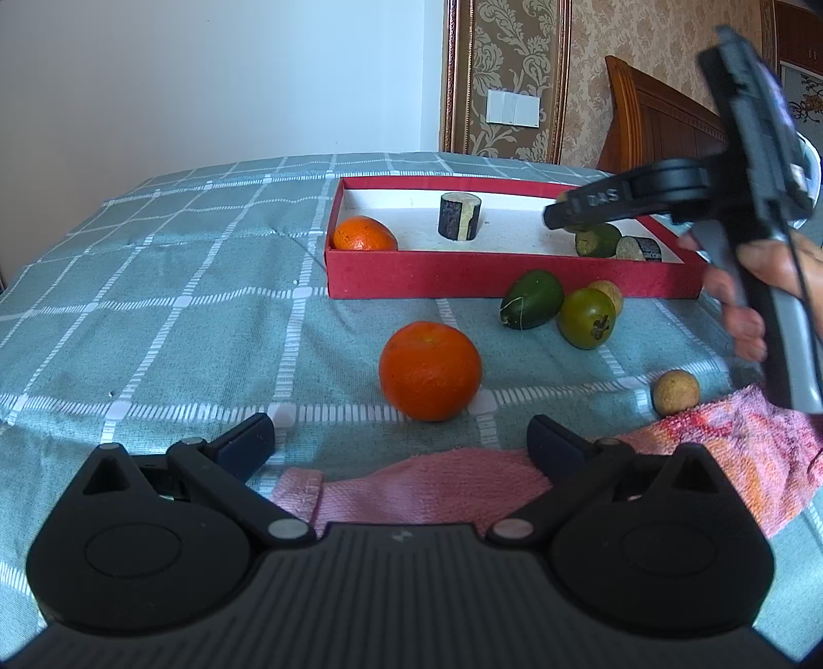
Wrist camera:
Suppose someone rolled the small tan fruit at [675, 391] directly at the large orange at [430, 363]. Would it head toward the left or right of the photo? left
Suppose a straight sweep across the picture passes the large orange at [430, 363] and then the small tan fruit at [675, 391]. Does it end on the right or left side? right
